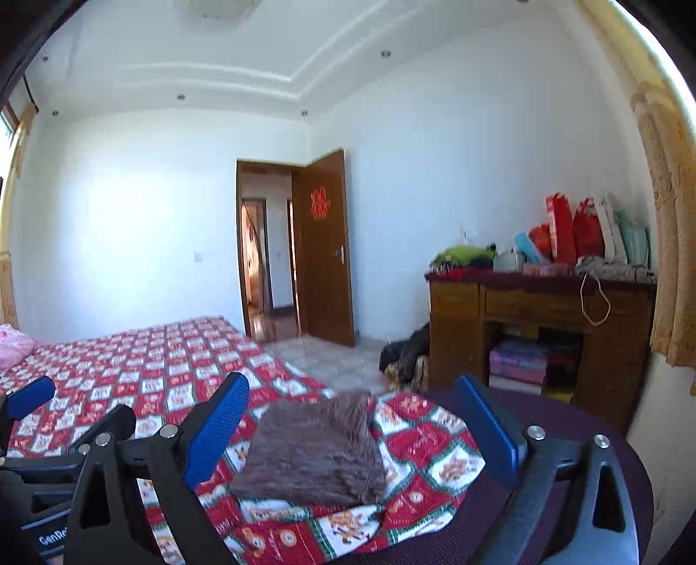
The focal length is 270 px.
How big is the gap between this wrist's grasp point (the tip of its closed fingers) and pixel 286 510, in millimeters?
263

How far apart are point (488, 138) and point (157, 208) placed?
9.203 ft

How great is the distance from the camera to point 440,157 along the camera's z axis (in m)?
1.678

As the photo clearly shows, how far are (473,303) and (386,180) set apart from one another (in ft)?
4.747

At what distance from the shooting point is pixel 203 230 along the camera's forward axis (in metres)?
2.285

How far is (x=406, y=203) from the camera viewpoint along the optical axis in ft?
6.532

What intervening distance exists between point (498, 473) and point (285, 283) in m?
4.764

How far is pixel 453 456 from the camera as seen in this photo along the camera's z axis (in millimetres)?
329

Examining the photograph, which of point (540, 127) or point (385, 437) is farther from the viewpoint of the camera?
point (540, 127)

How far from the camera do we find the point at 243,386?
114 mm

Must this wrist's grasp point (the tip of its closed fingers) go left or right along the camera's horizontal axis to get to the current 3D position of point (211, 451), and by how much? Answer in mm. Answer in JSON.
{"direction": "left", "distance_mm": 53}

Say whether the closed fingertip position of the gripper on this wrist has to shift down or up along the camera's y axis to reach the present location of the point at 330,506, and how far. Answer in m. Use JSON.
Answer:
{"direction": "down", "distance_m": 0.217}

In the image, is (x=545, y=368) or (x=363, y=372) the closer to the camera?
(x=545, y=368)

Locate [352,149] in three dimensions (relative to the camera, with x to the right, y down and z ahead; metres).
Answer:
(0.017, -1.504, 2.375)

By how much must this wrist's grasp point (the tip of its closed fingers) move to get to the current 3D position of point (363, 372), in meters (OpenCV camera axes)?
(0.103, 0.523, 1.883)

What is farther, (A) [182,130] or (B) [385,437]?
(A) [182,130]

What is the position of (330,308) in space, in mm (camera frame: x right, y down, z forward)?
(-207, 92, 2824)

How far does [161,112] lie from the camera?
1708mm

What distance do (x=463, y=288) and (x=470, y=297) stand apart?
2.28 inches

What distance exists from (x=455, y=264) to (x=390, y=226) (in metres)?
1.077

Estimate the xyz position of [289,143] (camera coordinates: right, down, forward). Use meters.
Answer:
(-0.736, -1.884, 2.754)

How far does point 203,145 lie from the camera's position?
6.978 ft

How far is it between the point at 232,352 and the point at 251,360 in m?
0.132

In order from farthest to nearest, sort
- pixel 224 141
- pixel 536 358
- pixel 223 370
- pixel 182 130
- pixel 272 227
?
pixel 272 227, pixel 224 141, pixel 182 130, pixel 536 358, pixel 223 370

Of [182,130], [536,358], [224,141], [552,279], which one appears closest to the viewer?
[552,279]

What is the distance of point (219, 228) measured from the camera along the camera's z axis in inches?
94.17

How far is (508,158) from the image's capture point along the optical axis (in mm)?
1294
